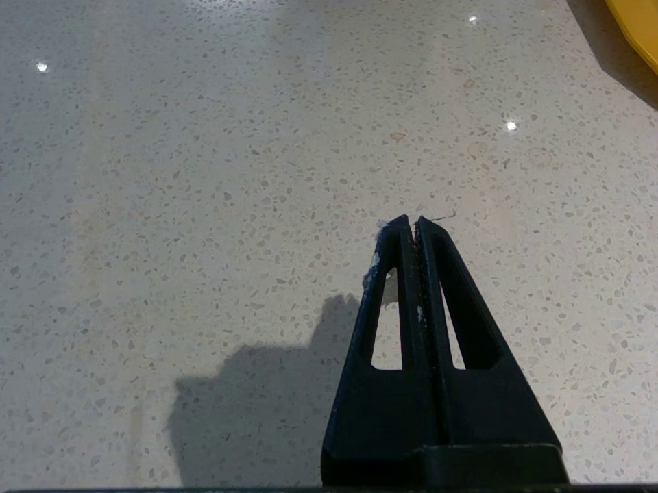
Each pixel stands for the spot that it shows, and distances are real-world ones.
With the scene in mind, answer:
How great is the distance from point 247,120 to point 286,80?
0.037m

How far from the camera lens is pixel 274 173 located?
260 millimetres

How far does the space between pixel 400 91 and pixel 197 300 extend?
17.1 centimetres

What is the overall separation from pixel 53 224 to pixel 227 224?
9.6 centimetres

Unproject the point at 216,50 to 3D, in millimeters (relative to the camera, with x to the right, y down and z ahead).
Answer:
(-71, -127, 299)

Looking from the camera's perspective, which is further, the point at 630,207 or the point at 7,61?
the point at 7,61

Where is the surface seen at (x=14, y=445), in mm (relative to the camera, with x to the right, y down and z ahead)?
(-144, 92, 220)

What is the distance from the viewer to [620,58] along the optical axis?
27.4 centimetres

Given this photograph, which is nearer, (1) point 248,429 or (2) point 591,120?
(1) point 248,429

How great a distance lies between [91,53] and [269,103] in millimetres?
126

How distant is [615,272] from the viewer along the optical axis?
0.219 m

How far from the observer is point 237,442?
20.8 cm

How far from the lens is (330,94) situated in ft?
0.913

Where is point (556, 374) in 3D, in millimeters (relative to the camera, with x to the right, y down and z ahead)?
(109, 61, 204)

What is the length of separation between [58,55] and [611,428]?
1.261 feet

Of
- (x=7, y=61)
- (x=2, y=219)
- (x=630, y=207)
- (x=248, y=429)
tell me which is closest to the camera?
(x=248, y=429)

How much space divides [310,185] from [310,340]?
8.7 centimetres

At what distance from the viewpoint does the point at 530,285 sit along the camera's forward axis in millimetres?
221

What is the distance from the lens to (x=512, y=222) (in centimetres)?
23.5

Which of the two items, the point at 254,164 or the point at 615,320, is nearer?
the point at 615,320

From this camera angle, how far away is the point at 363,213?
9.65 inches

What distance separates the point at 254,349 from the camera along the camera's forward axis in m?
0.224

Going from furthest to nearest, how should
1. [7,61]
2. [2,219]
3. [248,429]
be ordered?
[7,61]
[2,219]
[248,429]
